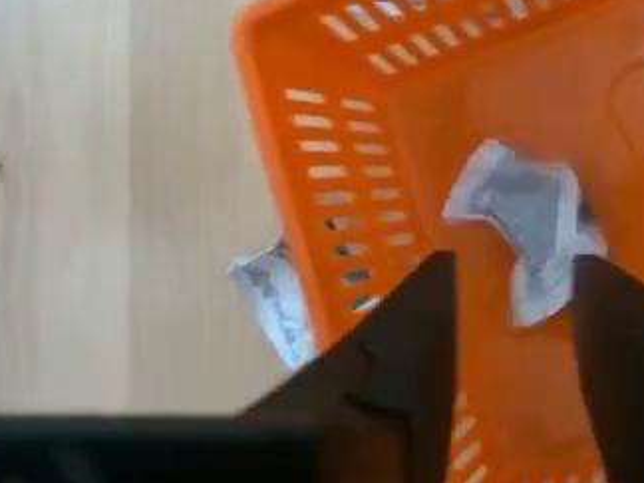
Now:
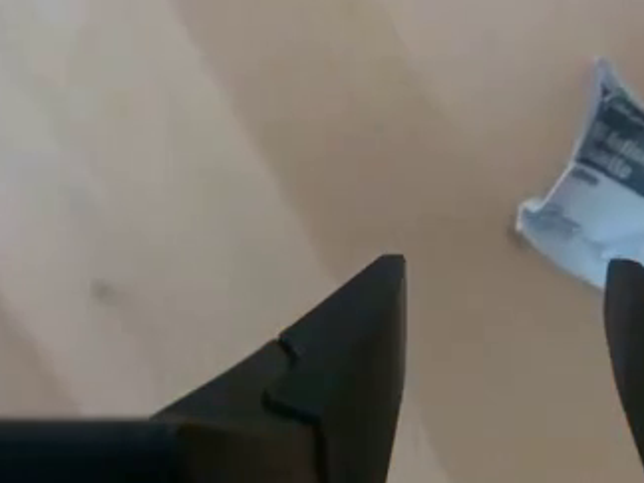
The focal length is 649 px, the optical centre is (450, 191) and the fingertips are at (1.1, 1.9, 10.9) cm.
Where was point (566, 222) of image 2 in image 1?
[267, 285]
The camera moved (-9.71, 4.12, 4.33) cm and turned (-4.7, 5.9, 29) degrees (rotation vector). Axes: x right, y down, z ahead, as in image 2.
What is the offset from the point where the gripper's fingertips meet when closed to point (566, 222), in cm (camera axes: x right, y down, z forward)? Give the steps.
Same point in image 1: (267, 285)
Lens distortion: small
Without the rotation = (267, 285) rotated by (4.7, -5.9, -29) degrees = (256, 330)
Parallax in x = 256 - 566 = -310 px
Pixels from centre = 256 - 450 = -194 px
Depth = (focal length * move right - pixels from centre * move ahead) / parallax = (649 * (-9.71) - (-194) * 4.33) / (-310) = (-6301.79 - (-840.02)) / (-310) = -5461.77 / (-310) = 17.6 cm
Right of the camera = (x - centre x) * depth / focal length = (566 - 450) * 17.6 / 649 = 3.1 cm
Down from the camera = (y - centre y) * depth / focal length = (222 - 191) * 17.6 / 649 = 0.8 cm
From the fingertips = (right, down, depth) - fingertips = (3.1, 0.8, 17.6) - (1.1, 1.9, 10.9) = (2.0, -1.1, 6.7) cm
Between the fingers? no
